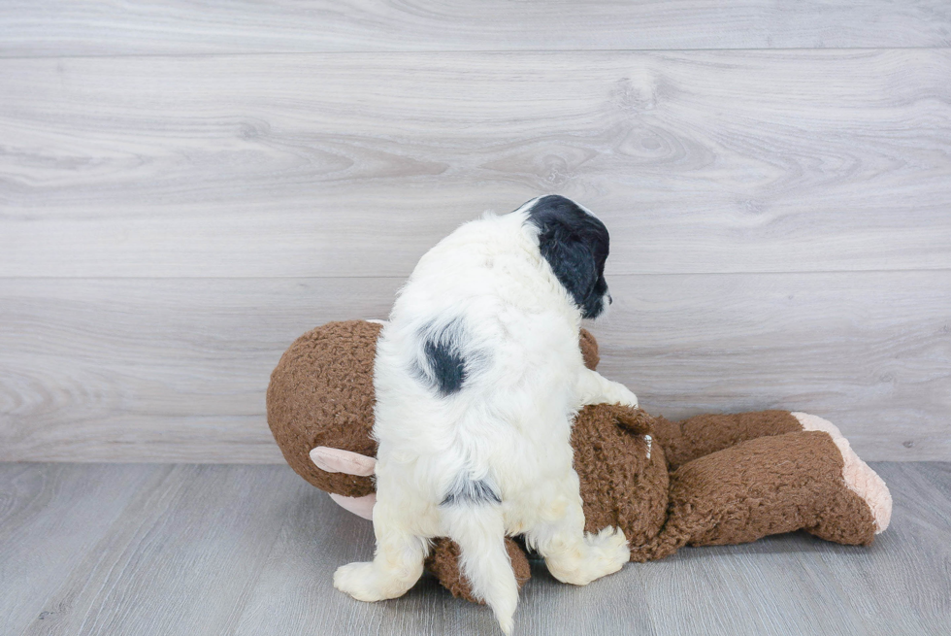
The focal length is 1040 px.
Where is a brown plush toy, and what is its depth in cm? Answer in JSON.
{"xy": [607, 461], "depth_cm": 81.6}
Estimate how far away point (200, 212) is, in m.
0.949
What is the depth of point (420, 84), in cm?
91.1
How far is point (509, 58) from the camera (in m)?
0.902
